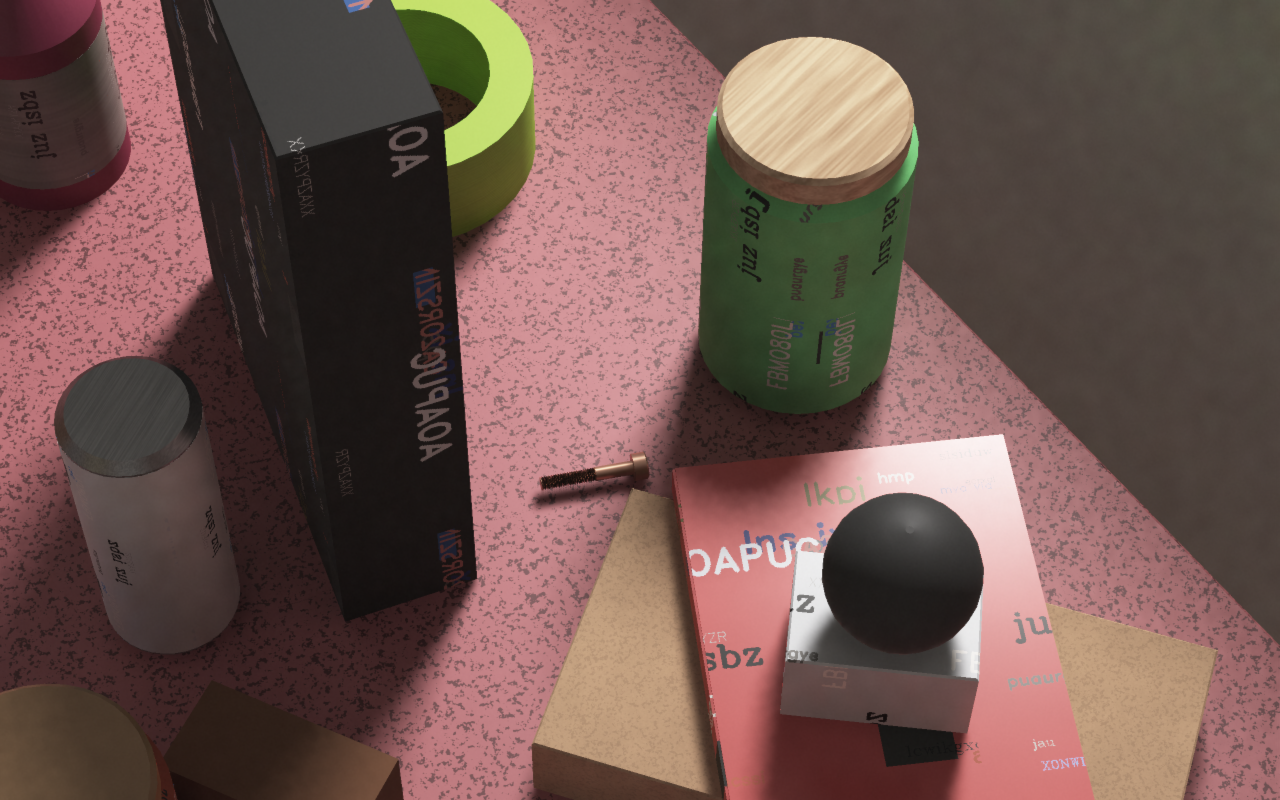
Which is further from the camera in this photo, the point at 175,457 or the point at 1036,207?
the point at 1036,207

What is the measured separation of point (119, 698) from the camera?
3.514ft

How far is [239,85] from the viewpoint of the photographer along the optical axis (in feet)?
2.92

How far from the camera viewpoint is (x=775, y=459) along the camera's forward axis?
107.7 centimetres

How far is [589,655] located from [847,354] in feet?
0.56

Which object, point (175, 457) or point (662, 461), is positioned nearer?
point (175, 457)

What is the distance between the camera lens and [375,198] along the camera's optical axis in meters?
0.89

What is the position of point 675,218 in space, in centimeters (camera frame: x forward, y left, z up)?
(121.2, -1.6, 8.0)

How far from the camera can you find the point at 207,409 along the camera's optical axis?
1.15m

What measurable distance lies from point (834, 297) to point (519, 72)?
0.658ft

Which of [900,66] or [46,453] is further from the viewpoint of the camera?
[900,66]

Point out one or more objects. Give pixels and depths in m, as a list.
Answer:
- bolt (600,473): 1.124 m
- box (337,274): 0.917 m

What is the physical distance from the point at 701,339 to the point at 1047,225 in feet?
1.39

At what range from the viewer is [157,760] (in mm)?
951

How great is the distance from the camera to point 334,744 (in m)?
1.00

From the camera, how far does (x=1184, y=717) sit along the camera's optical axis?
1030 mm

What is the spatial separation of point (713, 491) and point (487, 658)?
0.366 ft

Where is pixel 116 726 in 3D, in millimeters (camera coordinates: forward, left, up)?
(939, 179, -111)
